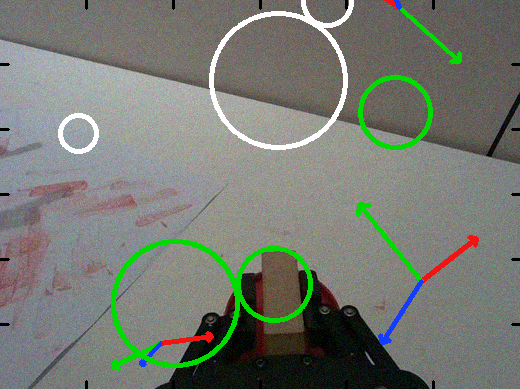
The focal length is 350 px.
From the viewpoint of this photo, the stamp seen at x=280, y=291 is 15.5 centimeters away.
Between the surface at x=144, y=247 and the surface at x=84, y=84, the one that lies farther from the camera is the surface at x=84, y=84.
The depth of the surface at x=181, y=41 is 42.6 centimeters.
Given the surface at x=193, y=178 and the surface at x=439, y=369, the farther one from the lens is the surface at x=193, y=178.
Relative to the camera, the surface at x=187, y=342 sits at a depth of 19.6 centimeters.
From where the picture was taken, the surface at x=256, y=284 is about 16.5 centimeters away.
